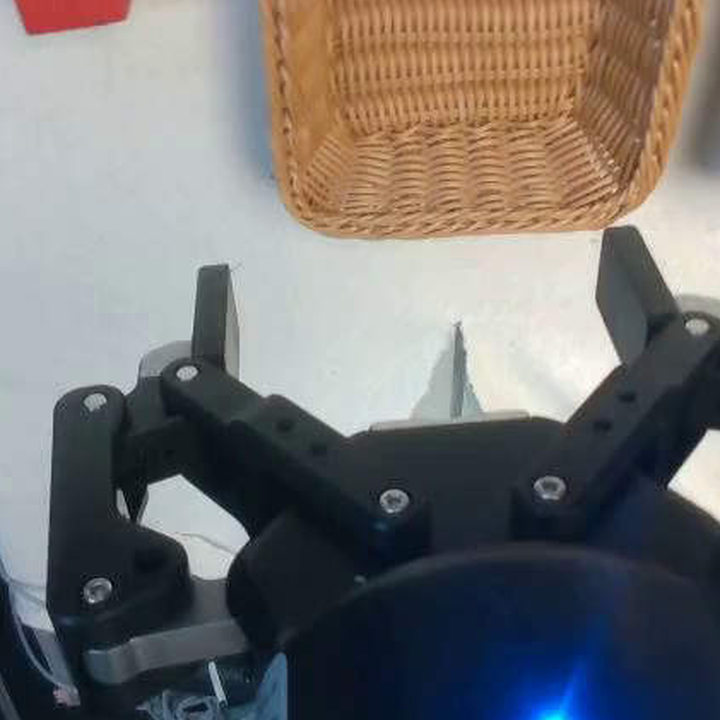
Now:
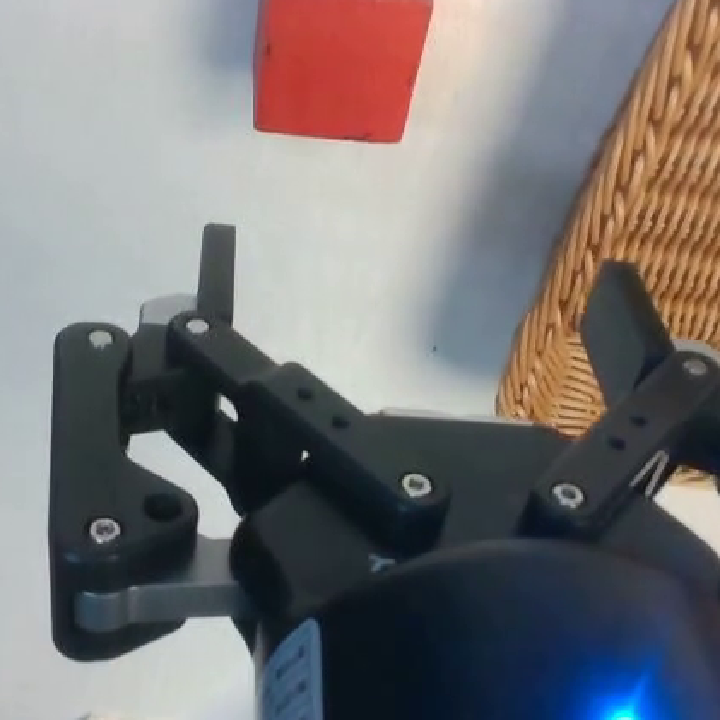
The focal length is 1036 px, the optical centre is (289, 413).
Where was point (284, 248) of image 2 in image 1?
[126, 119]
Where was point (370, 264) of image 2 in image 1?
[191, 117]
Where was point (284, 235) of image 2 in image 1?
[121, 109]
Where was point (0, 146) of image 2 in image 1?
out of view
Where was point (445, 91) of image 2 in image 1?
out of view
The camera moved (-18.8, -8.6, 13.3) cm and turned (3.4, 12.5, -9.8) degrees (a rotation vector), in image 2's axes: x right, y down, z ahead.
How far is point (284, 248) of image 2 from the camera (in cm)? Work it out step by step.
Match in image 1: (126, 119)
Lens distortion: small
Without the rotation = (126, 119) rotated by (-3.4, -12.5, 9.8) degrees = (-61, 126)
Disparity in x = -61 - 284 = -345 px
Pixels from centre = -61 - 289 = -350 px
Depth = (focal length · move right - pixels from centre · move ahead) / disparity = (1036 · (-18.8) - (-350) · 13.3) / (-345) = (-19476.8 - (-4655)) / (-345) = -14821.8 / (-345) = 43.0 cm
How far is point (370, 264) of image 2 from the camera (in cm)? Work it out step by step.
Match in image 1: (191, 117)
Lens distortion: small
Without the rotation = (191, 117) rotated by (-3.4, -12.5, 9.8) degrees = (8, 140)
Disparity in x = 8 - 370 = -362 px
Pixels from centre = 8 - 289 = -281 px
Depth = (focal length · move right - pixels from centre · move ahead) / disparity = (1036 · (-18.8) - (-281) · 13.3) / (-362) = (-19476.8 - (-3737.3)) / (-362) = -15739.5 / (-362) = 43.5 cm
